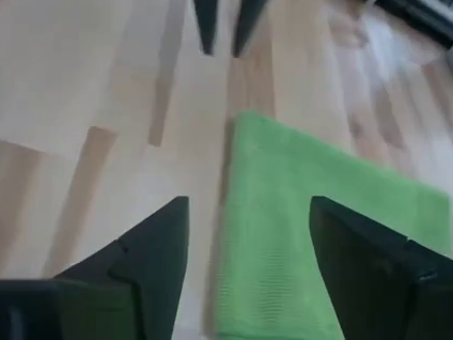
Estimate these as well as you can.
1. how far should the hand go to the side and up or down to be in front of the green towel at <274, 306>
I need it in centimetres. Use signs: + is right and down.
2.2, 9.8
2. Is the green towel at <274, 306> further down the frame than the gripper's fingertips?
yes
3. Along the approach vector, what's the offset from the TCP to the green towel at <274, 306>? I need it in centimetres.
5.7
